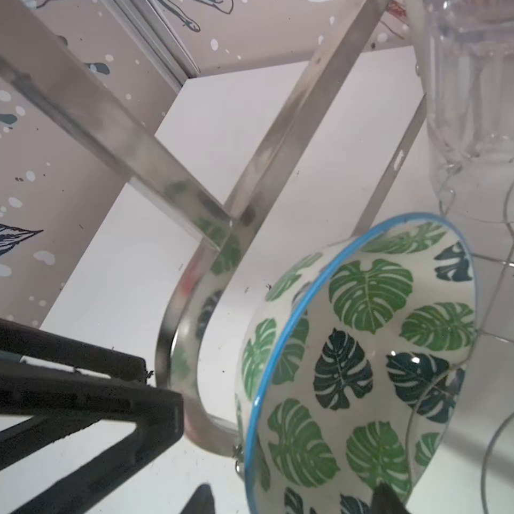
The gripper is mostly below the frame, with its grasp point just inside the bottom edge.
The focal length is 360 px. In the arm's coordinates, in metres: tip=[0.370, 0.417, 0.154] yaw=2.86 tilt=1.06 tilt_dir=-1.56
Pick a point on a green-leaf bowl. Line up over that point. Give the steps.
Green-leaf bowl: pixel (360, 335)
Going straight down, the gripper lands at: (401, 510)
Offset right in the picture ≈ 0.006 m (measured in the arm's xy plane; from this camera angle, the point appears left of the landing spot)
Offset up in the picture ≈ 0.069 m
Picture right, in the arm's axes = (cos(yaw), sin(yaw)) = (cos(2.86), sin(2.86)) = (-0.961, 0.278)
Picture up, in the arm's axes = (-sin(yaw), cos(yaw)) = (-0.278, -0.961)
Move = offset right × picture right + offset up × picture up = 0.006 × (-0.961, 0.278) + 0.069 × (-0.278, -0.961) = (-0.025, -0.065) m
New position = tip + move = (0.370, 0.417) + (-0.025, -0.065) = (0.345, 0.352) m
Length of the move = √((-0.025)² + (-0.065)²) = 0.070 m
Already lined up (within 0.02 m)? 0.070 ≥ 0.02, so no
